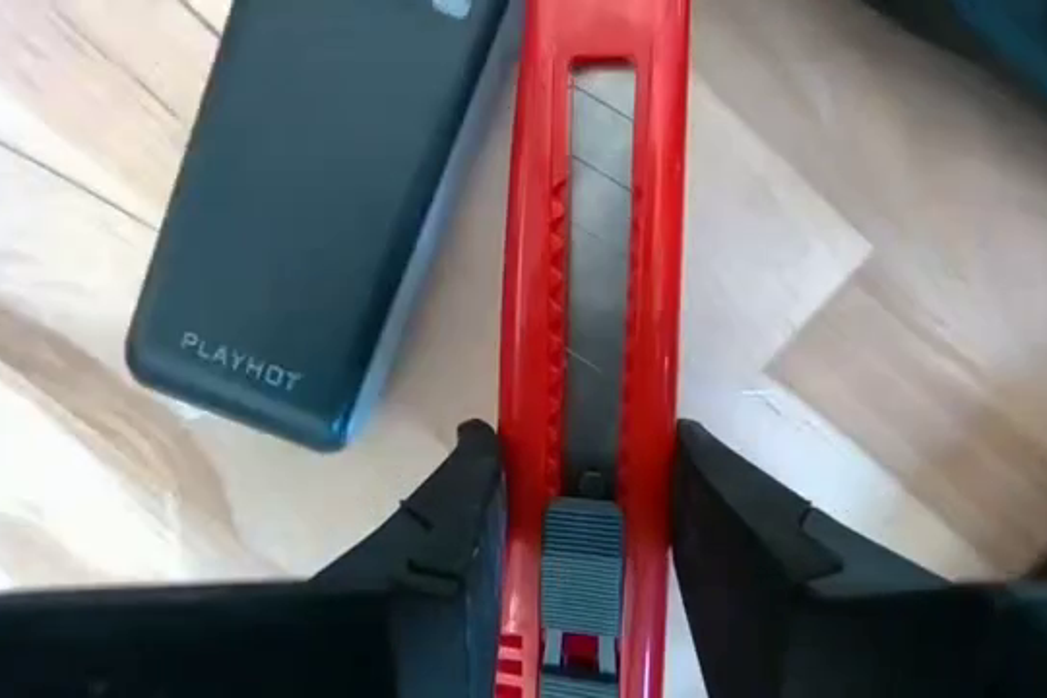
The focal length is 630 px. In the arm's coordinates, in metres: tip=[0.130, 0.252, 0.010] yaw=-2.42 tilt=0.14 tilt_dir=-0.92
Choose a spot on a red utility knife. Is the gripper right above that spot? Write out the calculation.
Red utility knife: at (596, 291)
Spot straight below the gripper: (602, 456)
Gap right in the picture: about -0.001 m
Gap up in the picture: about 0.029 m
Picture right, in the arm's axes = (cos(yaw), sin(yaw)) = (cos(-2.42), sin(-2.42)) = (-0.751, -0.661)
Picture up, in the arm's axes = (-sin(yaw), cos(yaw)) = (0.661, -0.751)
Move = gap right * picture right + gap up * picture up = -0.001 * (-0.751, -0.661) + 0.029 * (0.661, -0.751) = (0.020, -0.021) m
New position = tip + move = (0.130, 0.252) + (0.020, -0.021) = (0.150, 0.231) m
Length of the move = sqrt(0.020^2 + (-0.021)^2) = 0.029 m
Lined up (within 0.02 m)? 0.029 >= 0.02, so no
